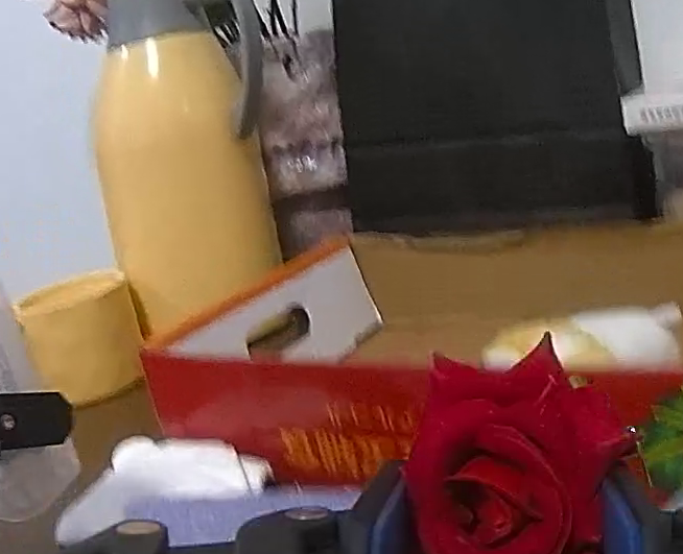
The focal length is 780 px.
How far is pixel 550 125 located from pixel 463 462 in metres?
0.499

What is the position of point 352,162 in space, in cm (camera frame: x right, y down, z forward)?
(0.8, -10.1, 68.4)

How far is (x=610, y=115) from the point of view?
548mm

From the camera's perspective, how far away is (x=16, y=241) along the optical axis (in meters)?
1.143

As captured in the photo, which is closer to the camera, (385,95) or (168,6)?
(168,6)

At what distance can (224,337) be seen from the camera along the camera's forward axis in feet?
1.486

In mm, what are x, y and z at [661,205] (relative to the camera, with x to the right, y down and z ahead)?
(238, -55, 548)

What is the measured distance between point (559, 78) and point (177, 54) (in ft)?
0.967

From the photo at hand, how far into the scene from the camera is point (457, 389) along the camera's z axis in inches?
4.96

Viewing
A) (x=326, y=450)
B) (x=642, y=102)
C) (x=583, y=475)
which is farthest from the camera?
(x=642, y=102)

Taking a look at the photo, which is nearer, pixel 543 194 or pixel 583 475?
pixel 583 475

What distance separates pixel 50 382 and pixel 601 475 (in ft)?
1.667

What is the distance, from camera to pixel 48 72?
3.314 ft

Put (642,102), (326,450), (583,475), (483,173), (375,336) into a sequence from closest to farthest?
(583,475)
(326,450)
(642,102)
(375,336)
(483,173)

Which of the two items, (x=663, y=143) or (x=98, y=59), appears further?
(x=98, y=59)

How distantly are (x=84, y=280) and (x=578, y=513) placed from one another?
1.839 feet

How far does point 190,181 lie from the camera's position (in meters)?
0.584

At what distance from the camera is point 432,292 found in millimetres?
555

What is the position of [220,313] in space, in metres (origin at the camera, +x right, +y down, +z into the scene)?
(-0.071, 0.021, 0.455)

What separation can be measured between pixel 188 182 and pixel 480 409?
1.610 ft

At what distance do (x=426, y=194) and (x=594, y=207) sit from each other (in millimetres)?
146

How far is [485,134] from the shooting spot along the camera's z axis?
0.612 m

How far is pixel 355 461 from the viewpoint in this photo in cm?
34.5
